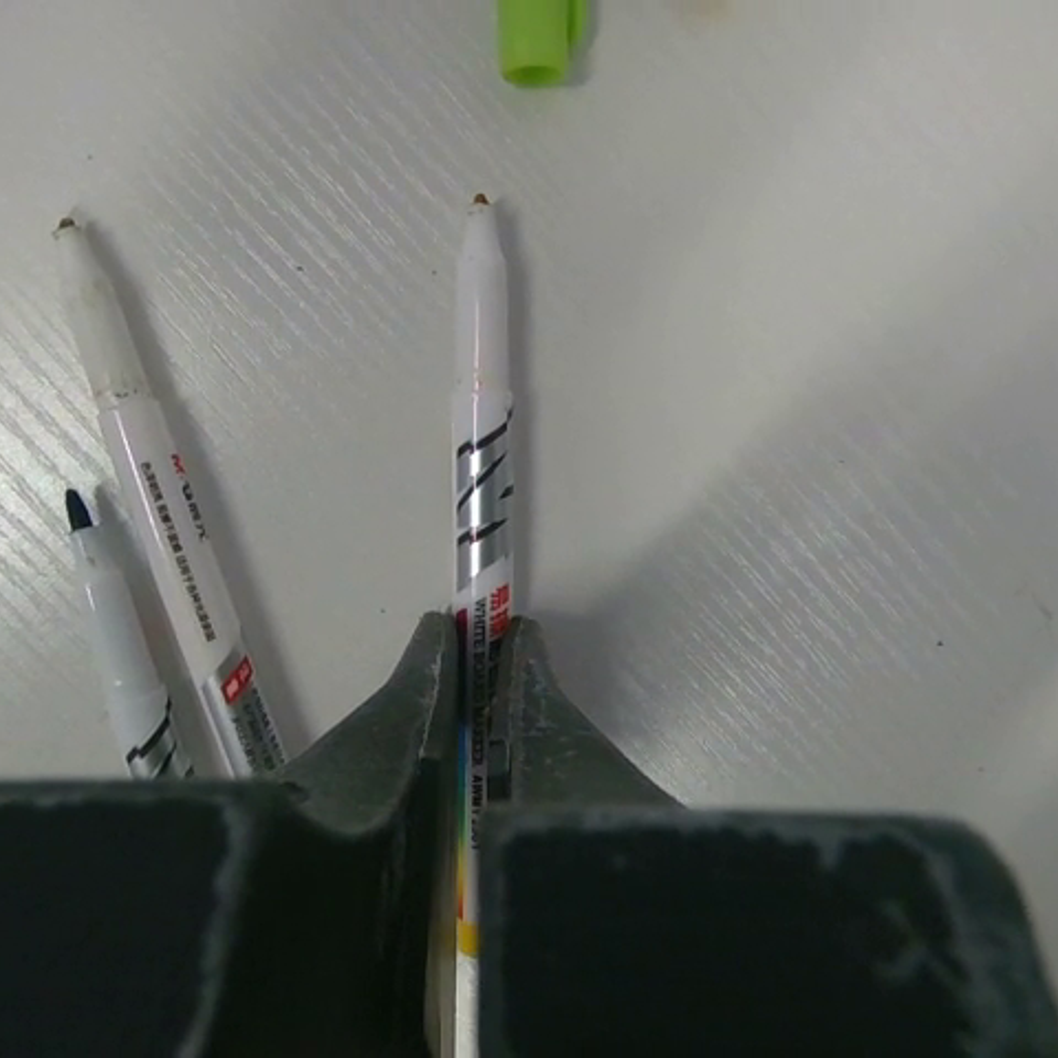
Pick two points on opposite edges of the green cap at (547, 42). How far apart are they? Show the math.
Actual span ≈ 1.2 cm
Edges: (499, 42), (576, 42)
Span in pixels = 576 - 499 = 77 px
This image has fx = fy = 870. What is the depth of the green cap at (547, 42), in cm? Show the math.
Distance from the camera = focal length · actual span / span in pixels = 870 · 1.2 / 77 = 13.6 cm
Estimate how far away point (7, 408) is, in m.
0.142
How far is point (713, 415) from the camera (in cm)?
14.9
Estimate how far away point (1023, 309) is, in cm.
14.9
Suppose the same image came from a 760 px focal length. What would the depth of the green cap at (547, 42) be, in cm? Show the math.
Distance from the camera = focal length · actual span / span in pixels = 760 · 1.2 / 77 = 11.8 cm
